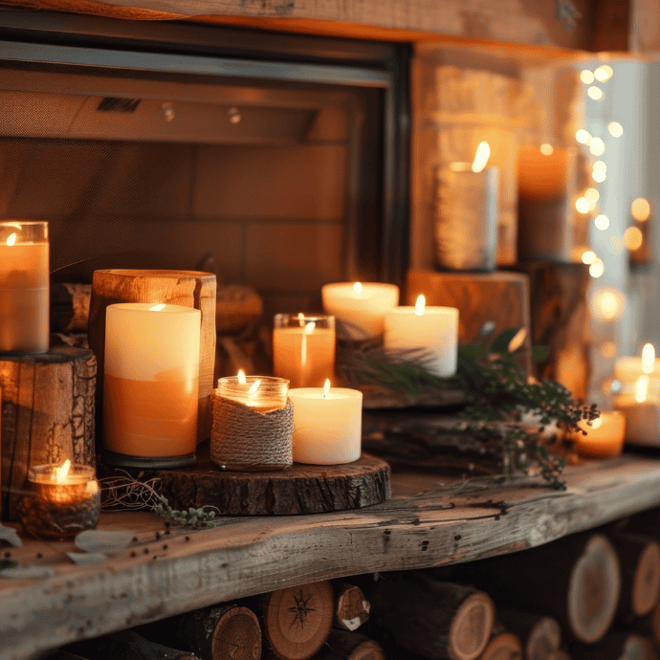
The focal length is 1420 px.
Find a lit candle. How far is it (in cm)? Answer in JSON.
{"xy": [151, 385], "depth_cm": 132.9}
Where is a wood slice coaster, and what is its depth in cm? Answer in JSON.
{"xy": [275, 487], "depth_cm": 132.5}
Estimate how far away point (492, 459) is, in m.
1.54
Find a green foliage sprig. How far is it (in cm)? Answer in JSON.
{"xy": [487, 396], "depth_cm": 157.6}
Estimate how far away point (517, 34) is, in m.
1.71
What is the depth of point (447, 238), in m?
1.73
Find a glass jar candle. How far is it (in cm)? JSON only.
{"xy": [59, 500], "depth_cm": 122.9}
